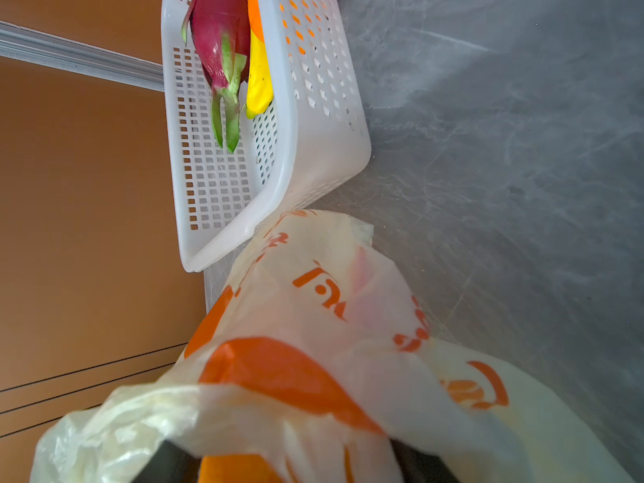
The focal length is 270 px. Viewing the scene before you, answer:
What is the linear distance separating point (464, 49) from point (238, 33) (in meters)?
0.23

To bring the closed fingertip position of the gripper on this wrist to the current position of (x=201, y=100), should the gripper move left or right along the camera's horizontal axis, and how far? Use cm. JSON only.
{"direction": "left", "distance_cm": 15.6}

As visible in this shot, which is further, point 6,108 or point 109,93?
point 109,93

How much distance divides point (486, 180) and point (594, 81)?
0.171 ft

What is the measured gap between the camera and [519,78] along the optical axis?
143 mm

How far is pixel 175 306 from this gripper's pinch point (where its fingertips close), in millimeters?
631

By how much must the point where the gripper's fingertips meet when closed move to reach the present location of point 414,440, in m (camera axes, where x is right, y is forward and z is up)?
(0.031, -0.031, 0.006)

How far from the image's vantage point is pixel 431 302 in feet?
0.61

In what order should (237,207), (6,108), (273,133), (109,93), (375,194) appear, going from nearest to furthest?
(375,194)
(273,133)
(237,207)
(6,108)
(109,93)

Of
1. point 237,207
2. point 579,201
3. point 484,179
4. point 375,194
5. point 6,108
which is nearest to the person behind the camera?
point 579,201

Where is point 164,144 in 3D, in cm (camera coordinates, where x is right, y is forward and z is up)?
(-39.2, 63.0, 22.5)

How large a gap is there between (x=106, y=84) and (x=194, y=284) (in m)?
0.48

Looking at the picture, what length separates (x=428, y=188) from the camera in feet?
0.60

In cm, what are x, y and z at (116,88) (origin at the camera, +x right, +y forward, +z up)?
(-47.9, 57.9, 33.5)

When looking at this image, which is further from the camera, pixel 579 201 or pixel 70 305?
pixel 70 305

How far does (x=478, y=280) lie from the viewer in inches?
6.44

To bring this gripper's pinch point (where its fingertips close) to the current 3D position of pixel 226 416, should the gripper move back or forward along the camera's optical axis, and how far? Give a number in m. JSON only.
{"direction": "back", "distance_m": 0.032}

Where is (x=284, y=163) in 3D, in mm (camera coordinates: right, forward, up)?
(-17, 119, 33)

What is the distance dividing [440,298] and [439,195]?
0.202 ft

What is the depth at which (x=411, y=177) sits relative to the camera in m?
0.19

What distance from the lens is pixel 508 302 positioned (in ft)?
0.50

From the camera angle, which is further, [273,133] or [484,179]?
[273,133]

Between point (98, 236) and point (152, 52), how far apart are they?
0.41 meters

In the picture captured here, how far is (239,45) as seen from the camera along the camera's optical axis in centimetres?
28.2

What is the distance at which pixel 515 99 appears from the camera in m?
0.14

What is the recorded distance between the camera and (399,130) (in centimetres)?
19.7

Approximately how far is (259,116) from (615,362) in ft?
1.18
